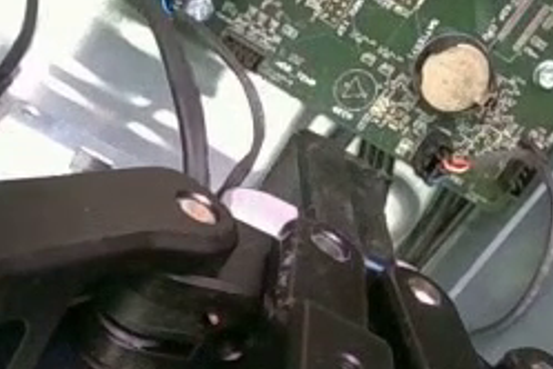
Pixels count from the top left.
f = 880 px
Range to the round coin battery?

250 millimeters

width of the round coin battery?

23 millimeters

